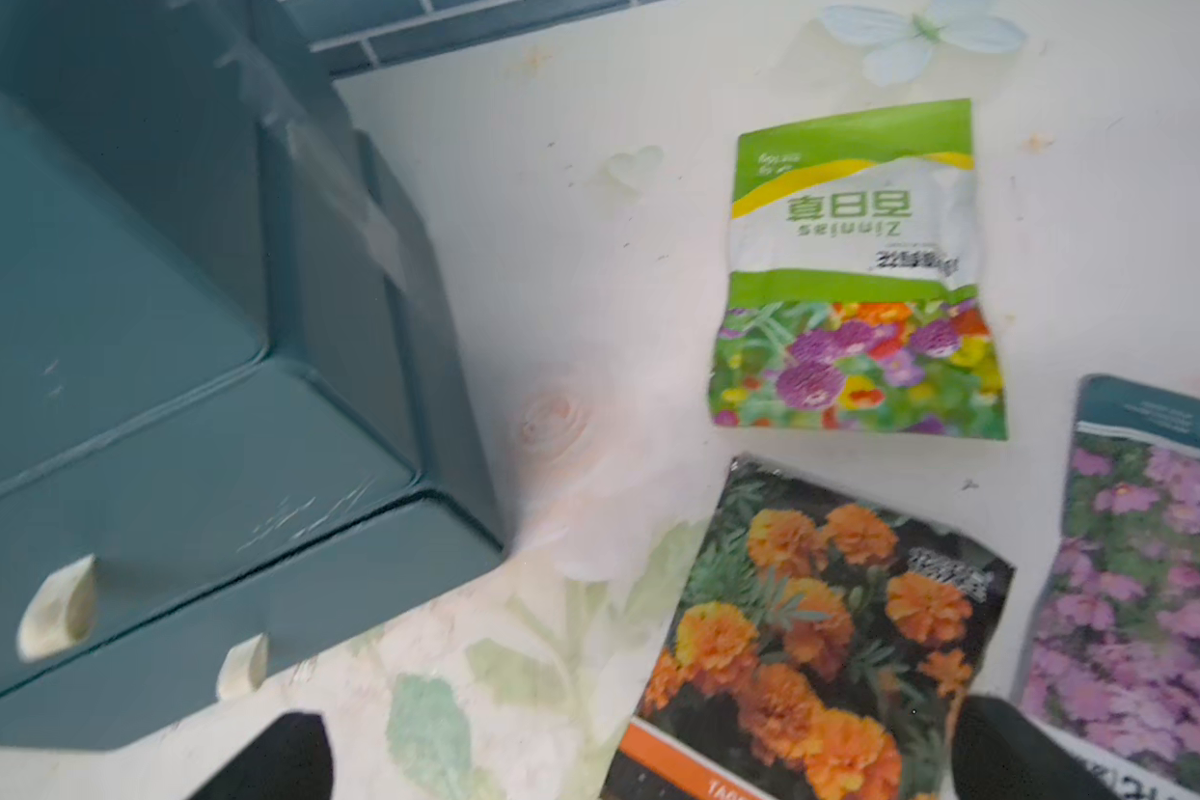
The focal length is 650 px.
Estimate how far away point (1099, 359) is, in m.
0.271
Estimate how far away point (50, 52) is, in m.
0.117
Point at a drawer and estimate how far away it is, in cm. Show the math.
Location: (412, 552)
Endpoints: (7, 745), (470, 525)
Apparent span = sqrt((470 - 7)^2 + (745 - 525)^2) = 513 px
Physical span ≈ 19.3 cm
Depth = focal length * physical span / apparent span = 650 * 19.3 / 513 = 24.5 cm
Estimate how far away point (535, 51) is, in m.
0.466
